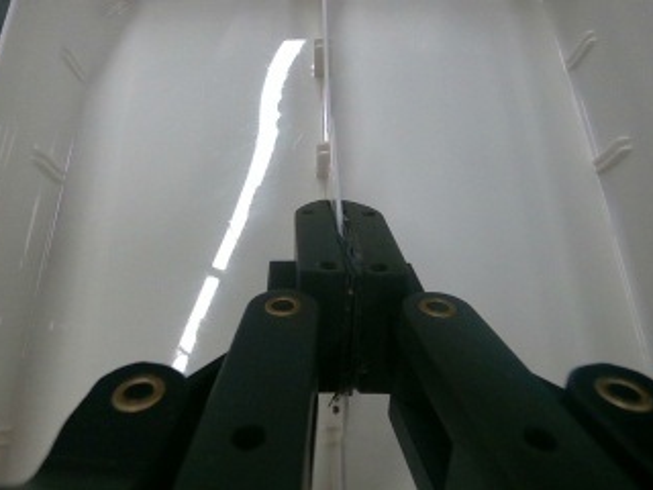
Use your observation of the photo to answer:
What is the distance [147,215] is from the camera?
188 millimetres

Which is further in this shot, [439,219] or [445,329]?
[439,219]

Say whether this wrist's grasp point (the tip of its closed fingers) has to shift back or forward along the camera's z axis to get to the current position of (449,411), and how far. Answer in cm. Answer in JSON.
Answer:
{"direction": "back", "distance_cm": 4.9}

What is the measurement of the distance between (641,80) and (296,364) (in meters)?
0.184

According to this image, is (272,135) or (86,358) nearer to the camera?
(86,358)

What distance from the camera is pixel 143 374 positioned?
0.063 m

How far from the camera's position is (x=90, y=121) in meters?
0.204

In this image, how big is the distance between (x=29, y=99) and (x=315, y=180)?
0.407 ft

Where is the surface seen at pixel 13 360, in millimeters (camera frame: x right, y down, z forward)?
(-120, 44, 163)

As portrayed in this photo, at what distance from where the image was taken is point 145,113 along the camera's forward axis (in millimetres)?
205

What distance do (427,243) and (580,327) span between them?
0.210 feet

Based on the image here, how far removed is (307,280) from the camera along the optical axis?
87 millimetres

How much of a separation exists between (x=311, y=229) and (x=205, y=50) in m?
0.153

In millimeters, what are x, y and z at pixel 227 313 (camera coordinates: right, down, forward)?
(-40, 27, 175)

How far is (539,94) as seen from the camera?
0.205 meters

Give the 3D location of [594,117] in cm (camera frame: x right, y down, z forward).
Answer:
(11.4, -5.5, 19.4)

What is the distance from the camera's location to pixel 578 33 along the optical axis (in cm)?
20.5

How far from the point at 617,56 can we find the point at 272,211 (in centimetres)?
15.4

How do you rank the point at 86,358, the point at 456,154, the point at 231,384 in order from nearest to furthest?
the point at 231,384
the point at 86,358
the point at 456,154

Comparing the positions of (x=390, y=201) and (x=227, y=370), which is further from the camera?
(x=390, y=201)

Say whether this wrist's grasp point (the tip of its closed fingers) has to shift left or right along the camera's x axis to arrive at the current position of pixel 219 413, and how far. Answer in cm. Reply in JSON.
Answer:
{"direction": "left", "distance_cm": 1.8}

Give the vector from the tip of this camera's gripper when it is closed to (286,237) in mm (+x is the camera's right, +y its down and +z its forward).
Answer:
(-21, -5, 72)

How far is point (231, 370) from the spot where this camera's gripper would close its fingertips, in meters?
0.054

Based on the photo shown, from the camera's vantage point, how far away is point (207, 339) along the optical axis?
0.171 m

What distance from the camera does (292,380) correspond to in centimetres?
6.2

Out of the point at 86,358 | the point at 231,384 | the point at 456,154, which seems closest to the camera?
the point at 231,384

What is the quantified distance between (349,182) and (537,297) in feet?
0.288
